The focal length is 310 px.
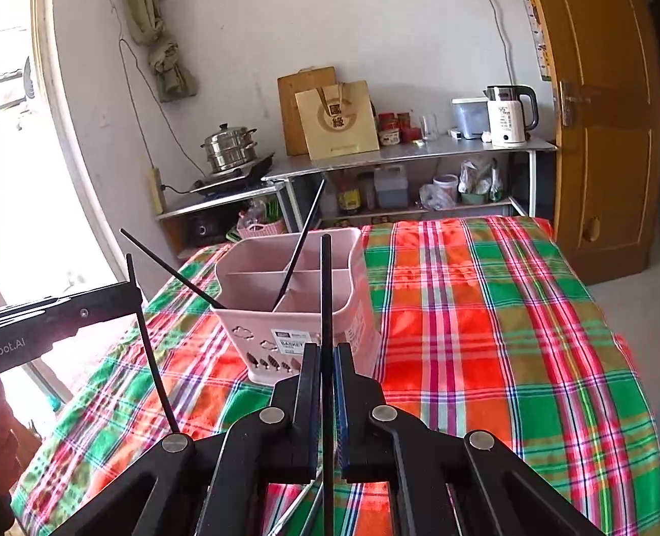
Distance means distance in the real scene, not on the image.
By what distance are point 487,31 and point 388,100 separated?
677 millimetres

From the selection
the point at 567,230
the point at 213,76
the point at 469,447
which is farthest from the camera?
the point at 213,76

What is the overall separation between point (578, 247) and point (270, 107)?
1.71m

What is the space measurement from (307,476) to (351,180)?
5.053 feet

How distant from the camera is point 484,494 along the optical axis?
0.05 meters

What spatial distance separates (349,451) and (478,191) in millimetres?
1548

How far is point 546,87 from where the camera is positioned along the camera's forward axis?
112.7 centimetres

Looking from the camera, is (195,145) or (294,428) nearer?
(294,428)

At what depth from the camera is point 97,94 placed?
0.98 m

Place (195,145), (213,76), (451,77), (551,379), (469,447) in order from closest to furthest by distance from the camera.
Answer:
(469,447)
(551,379)
(451,77)
(213,76)
(195,145)

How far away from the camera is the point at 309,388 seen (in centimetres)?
9.0

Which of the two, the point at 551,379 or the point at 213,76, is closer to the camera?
the point at 551,379

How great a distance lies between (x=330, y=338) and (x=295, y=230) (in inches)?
49.48

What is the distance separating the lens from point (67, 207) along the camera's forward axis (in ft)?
3.56

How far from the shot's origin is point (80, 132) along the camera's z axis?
94.7 centimetres

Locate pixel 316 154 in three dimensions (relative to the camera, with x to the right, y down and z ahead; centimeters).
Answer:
(-5.8, -50.6, 133.2)

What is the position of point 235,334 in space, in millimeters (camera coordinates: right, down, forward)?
(-98, 69, 309)

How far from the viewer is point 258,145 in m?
1.63

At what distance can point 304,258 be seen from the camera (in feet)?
1.11

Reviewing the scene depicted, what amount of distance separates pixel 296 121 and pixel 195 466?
1640 mm

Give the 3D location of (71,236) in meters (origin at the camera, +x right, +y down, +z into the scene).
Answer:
(-1.334, -0.171, 1.196)

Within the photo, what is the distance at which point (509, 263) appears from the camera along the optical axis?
1.392ft

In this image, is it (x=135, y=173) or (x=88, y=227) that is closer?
(x=88, y=227)
